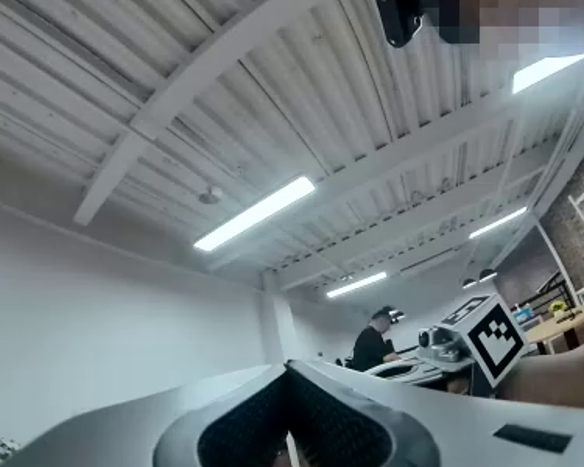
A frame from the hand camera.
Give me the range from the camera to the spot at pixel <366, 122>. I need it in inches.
71.8in

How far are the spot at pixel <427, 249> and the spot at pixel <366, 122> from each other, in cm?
345.8cm

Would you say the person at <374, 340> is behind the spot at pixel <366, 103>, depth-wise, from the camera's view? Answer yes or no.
yes

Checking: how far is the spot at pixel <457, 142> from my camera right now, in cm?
184.4cm

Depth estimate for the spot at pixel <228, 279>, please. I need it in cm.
313.4cm

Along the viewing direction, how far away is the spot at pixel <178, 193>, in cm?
206.1cm

